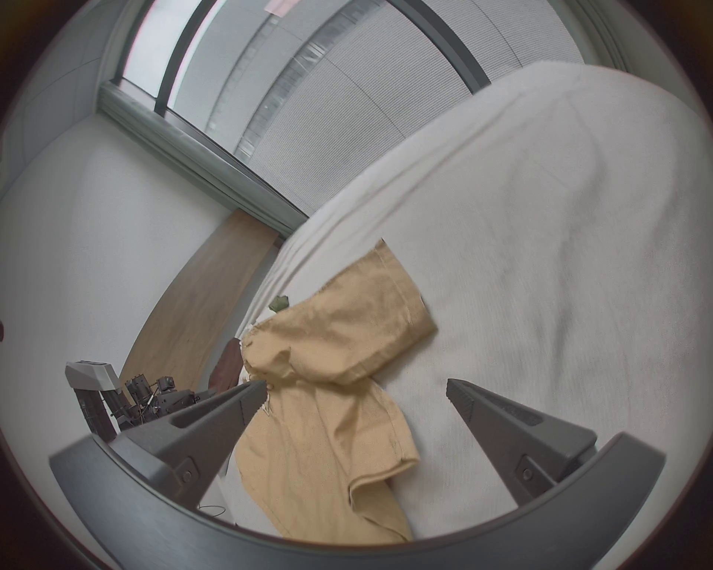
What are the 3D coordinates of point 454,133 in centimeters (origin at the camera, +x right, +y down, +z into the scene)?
(27.8, -42.9, 41.9)

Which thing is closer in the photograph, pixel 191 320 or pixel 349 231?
pixel 349 231

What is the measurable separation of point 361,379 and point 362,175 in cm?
97.9

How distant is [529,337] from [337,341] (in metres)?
0.240

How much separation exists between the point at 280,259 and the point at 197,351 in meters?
0.717

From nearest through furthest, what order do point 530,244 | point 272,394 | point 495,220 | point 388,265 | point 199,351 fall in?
point 530,244
point 495,220
point 388,265
point 272,394
point 199,351

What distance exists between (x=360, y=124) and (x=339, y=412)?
1247 mm

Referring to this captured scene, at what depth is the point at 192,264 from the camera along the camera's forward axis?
3.062ft

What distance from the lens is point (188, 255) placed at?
978mm

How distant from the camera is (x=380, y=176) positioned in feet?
2.098

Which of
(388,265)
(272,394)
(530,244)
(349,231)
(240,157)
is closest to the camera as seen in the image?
(530,244)

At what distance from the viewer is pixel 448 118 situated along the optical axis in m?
0.536

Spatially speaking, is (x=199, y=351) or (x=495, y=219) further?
(x=199, y=351)

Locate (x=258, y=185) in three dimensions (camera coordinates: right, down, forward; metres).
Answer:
(-0.674, -0.692, 1.150)

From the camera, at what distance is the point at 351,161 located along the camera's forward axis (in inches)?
41.35

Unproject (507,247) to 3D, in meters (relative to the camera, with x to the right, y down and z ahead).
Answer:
(0.159, -0.040, 0.169)

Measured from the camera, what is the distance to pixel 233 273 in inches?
43.26

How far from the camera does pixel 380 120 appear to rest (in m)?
0.844

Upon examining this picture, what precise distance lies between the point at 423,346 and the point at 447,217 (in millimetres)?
196

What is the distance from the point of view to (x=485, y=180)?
0.794 ft

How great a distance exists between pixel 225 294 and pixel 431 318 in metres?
1.200

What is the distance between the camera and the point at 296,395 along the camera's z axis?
296mm

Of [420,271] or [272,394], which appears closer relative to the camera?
[420,271]
